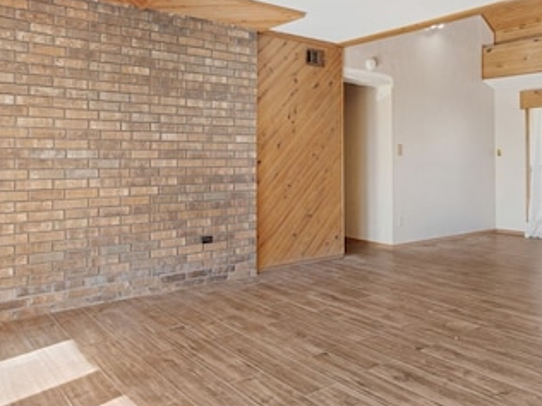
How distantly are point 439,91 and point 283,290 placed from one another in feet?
14.1

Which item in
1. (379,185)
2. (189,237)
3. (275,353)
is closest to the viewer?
(275,353)

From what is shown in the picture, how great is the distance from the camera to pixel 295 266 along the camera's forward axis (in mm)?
5561

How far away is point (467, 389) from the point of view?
2.65 metres

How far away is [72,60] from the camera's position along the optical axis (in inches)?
149

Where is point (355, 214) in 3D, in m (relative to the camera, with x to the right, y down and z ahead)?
(1.26, 0.15, 7.25)

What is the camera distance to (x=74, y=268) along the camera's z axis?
3.95 metres

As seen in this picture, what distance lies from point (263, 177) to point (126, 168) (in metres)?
1.59

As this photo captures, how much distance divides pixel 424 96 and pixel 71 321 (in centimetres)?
552

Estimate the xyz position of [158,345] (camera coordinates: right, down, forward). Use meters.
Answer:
(-0.74, 0.92, 3.25)

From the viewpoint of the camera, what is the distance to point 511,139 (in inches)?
311

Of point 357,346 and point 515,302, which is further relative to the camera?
point 515,302

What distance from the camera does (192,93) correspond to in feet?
14.9

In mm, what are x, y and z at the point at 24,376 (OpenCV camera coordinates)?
(-1388, 959, 2783)

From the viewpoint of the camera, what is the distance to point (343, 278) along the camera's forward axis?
505 cm

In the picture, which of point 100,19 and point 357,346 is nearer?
point 357,346

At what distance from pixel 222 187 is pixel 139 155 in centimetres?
95

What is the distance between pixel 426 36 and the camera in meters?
6.84

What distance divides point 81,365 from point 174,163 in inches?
81.2

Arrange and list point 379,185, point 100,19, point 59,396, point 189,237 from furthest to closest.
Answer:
point 379,185
point 189,237
point 100,19
point 59,396

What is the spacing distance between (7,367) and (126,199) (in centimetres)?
167

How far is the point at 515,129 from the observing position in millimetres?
7817

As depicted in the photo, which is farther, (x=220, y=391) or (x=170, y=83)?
(x=170, y=83)
